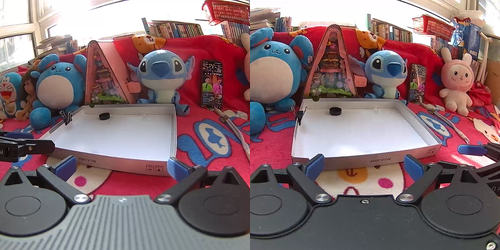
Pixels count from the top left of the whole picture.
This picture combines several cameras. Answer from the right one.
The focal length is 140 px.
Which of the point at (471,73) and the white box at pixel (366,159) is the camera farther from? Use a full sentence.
Of the point at (471,73) and the white box at pixel (366,159), the one with the larger depth is the point at (471,73).
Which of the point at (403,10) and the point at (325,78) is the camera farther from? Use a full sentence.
Of the point at (403,10) and the point at (325,78), the one with the larger depth is the point at (403,10).
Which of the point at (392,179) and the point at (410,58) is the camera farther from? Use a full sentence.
Of the point at (392,179) and the point at (410,58), the one with the larger depth is the point at (410,58).
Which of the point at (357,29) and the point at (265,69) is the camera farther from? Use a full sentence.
Of the point at (357,29) and the point at (265,69), the one with the larger depth is the point at (357,29).
